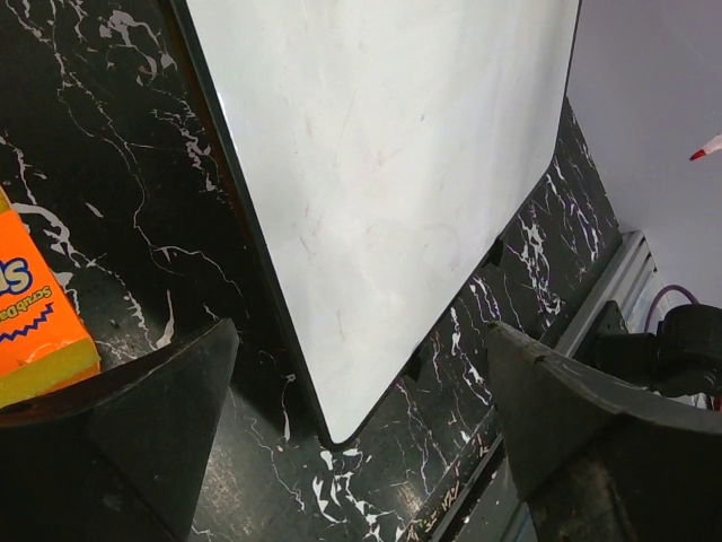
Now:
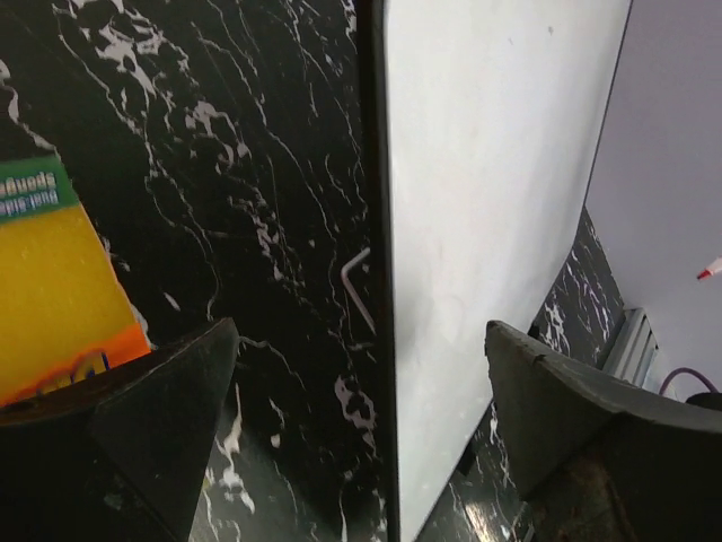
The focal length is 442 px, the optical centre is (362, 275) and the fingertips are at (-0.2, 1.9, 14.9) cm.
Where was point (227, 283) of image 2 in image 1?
[154, 194]
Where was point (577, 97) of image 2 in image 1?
out of view
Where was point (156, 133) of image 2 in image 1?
[66, 44]
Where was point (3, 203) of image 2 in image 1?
out of view
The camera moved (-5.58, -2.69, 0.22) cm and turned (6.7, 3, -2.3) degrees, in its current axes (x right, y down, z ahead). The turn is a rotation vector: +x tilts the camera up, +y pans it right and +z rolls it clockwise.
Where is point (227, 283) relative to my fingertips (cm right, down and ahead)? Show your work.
Match in image 1: (154, 194)
Lens distortion: small
With the camera's turn undone = (154, 194) rotated by (-6.7, -3, 2.3) degrees = (131, 236)
Parallax in x = 131 - 227 = -96 px
Pixels from centre = 131 - 362 = -231 px
Depth = (focal length * move right - pixels from centre * move ahead) / parallax = (442 * (-5.58) - (-231) * 0.22) / (-96) = (-2466.36 - (-50.82)) / (-96) = -2415.54 / (-96) = 25.2 cm
Right of the camera = (x - centre x) * depth / focal length = (227 - 362) * 25.2 / 442 = -7.7 cm
Down from the camera = (y - centre y) * depth / focal length = (283 - 275) * 25.2 / 442 = 0.5 cm
From the fingertips = (right, down, depth) - fingertips = (-7.7, 0.5, 25.2) - (-0.2, 1.9, 14.9) = (-7.5, -1.4, 10.3) cm
If I closed now, would that point be between the fingertips? no
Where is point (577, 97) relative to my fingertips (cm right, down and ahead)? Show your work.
Match in image 1: out of view, so can't triangulate
Depth ~ 29.7 cm
Right of the camera ~ 14.6 cm
Down from the camera ~ -12.1 cm
From the fingertips = (right, down, depth) - fingertips = (14.6, -12.1, 29.7) - (-0.2, 1.9, 14.9) = (14.8, -14.0, 14.8) cm
If I closed now, would that point be between the fingertips? no
